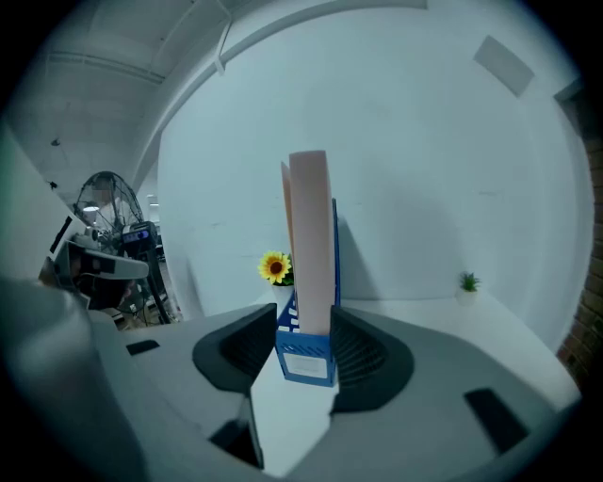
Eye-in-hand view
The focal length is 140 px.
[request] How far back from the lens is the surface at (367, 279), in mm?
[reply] 392
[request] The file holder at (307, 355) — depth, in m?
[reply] 0.161
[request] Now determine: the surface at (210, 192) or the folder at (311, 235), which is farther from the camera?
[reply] surface at (210, 192)
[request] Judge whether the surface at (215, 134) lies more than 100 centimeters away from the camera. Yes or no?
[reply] no
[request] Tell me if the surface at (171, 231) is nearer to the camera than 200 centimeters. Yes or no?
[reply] yes
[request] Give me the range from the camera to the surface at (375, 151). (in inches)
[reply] 13.0
